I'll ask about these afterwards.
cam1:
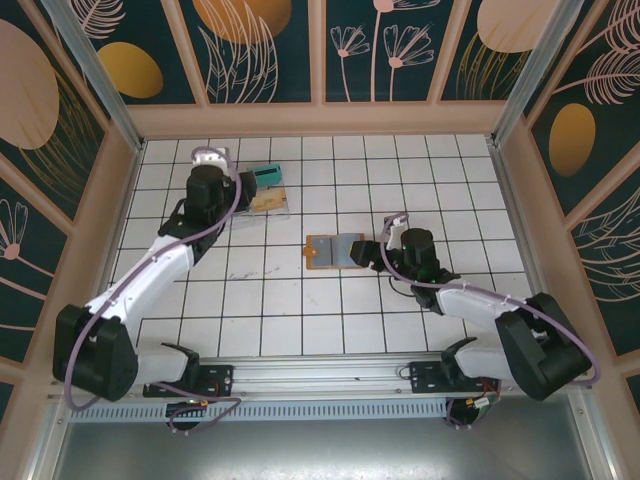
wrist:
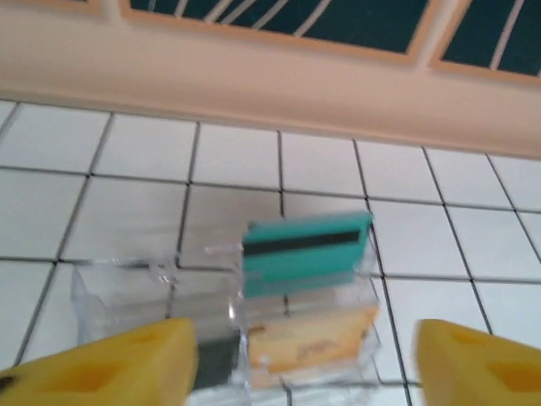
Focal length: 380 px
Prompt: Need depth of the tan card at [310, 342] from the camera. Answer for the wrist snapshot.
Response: 265 mm

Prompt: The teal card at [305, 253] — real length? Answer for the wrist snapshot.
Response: 91 mm

